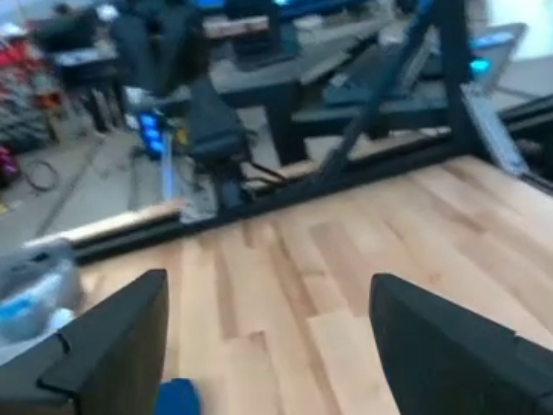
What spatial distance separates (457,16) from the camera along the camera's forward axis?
0.70m

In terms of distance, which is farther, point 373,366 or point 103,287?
point 103,287

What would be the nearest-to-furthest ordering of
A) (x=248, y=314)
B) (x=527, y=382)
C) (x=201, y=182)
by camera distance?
(x=527, y=382), (x=248, y=314), (x=201, y=182)

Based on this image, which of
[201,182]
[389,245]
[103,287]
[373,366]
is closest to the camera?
[373,366]

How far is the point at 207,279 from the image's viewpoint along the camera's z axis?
0.59 m

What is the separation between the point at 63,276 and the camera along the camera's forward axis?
58.6cm

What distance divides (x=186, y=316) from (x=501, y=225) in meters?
0.35

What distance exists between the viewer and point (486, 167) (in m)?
0.69

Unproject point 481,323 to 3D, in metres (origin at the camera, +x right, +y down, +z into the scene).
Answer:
(0.032, 0.019, 0.083)

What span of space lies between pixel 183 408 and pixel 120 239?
0.38 m

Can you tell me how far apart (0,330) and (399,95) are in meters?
0.71

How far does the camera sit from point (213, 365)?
449mm

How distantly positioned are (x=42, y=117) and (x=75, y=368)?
4834mm

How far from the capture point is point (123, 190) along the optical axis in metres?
3.58

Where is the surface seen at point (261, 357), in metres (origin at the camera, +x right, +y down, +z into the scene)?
(-0.015, 0.135, 0.446)

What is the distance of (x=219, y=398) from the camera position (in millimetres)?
409

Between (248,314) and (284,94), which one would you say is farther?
(284,94)

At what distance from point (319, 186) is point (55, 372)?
693mm

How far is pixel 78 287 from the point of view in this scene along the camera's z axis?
24.09 inches

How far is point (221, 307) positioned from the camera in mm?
531

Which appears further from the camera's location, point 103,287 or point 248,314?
point 103,287

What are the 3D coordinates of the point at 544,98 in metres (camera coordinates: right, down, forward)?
(0.421, -0.172, 0.828)

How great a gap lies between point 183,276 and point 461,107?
1.519 feet
